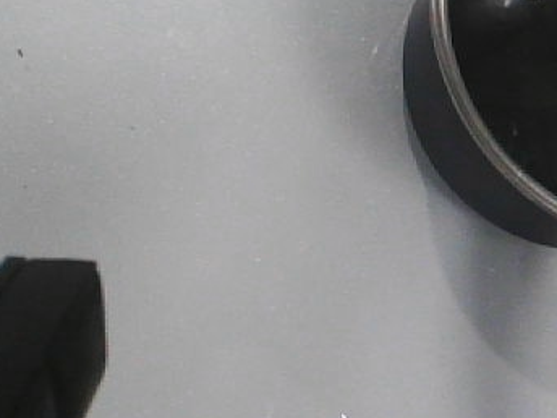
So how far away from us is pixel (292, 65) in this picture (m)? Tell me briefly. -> The camera is 0.358 m from pixel (292, 65).
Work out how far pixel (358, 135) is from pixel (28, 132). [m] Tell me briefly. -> It's about 0.142 m.
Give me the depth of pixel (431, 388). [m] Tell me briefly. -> The depth is 0.345 m.
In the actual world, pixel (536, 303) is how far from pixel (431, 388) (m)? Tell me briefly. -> My estimate is 0.060 m.
